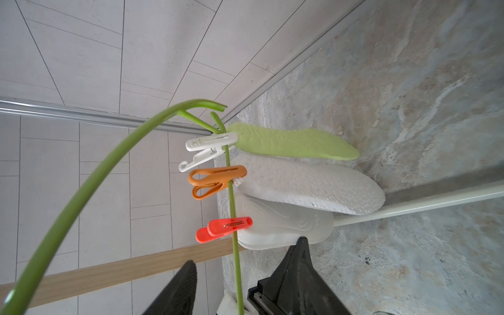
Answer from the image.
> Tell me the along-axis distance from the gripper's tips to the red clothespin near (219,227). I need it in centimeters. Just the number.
5.2
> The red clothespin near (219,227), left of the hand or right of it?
left
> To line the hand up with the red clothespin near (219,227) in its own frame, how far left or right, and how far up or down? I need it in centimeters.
left: 2.2; down: 2.5
